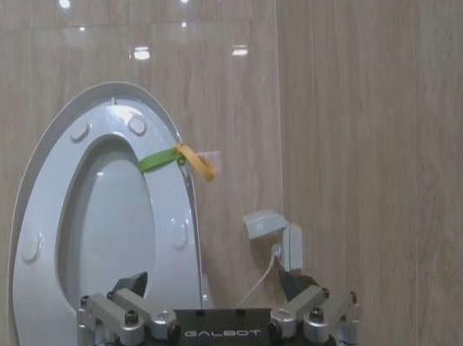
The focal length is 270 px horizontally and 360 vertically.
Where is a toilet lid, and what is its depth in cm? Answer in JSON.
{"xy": [96, 223], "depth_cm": 62.3}
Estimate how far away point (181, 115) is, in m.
0.912
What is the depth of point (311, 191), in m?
0.717
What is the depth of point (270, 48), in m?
0.916
